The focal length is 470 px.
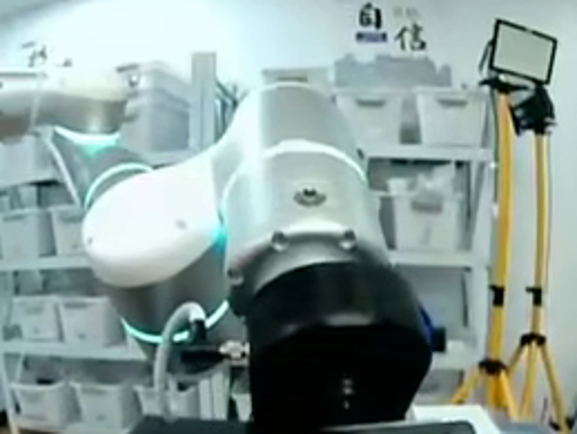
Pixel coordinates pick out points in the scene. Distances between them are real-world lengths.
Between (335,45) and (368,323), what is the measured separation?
7.949ft

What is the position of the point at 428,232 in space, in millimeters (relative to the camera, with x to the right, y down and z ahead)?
(540, 46, 1772)

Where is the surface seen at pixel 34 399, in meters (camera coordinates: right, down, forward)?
(-1.273, 0.843, 1.960)

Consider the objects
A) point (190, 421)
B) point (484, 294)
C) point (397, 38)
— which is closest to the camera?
point (190, 421)

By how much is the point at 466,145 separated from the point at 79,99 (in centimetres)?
154.9

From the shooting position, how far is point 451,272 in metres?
2.27

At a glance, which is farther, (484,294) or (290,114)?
(484,294)

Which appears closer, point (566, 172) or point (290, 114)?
point (290, 114)

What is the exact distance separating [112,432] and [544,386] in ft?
7.32

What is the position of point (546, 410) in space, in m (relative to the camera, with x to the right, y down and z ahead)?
(1.397, 0.957, 2.078)

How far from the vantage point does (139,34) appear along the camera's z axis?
2.51m

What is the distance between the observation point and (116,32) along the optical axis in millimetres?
2526

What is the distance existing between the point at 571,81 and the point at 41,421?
3.34 meters

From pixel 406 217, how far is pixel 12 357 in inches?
84.54

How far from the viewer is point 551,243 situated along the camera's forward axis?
219.0cm

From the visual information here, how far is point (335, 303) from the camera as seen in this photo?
0.15 m

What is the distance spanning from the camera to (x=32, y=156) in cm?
206.1

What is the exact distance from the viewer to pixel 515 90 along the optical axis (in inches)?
63.82

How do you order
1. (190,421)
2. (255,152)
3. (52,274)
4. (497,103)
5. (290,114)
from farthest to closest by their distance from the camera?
(52,274)
(497,103)
(190,421)
(290,114)
(255,152)

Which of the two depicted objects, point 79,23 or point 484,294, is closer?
point 484,294

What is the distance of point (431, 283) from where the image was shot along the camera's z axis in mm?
2284

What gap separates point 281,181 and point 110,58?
265.6cm

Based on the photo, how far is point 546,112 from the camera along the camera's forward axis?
66.82 inches
